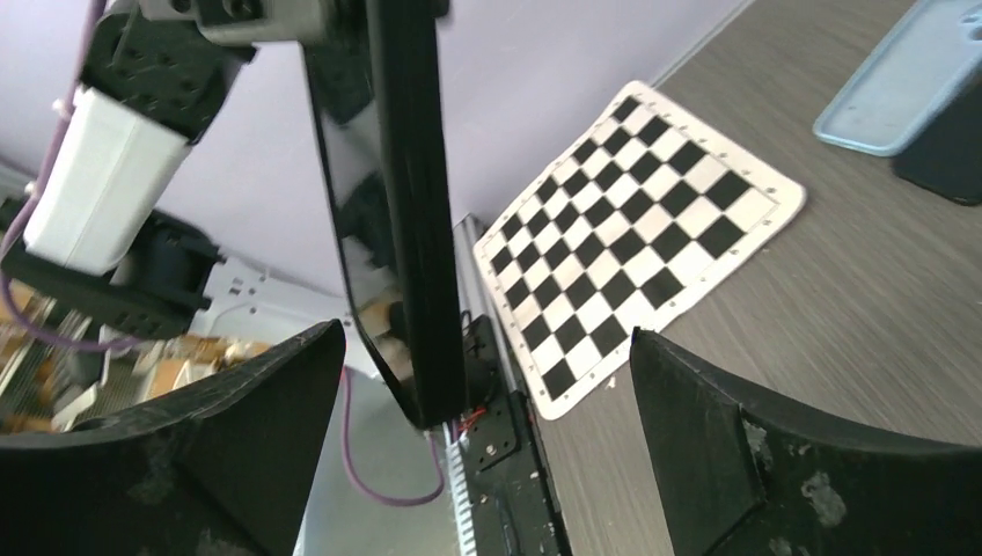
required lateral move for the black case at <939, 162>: right
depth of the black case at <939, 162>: 14.7 inches
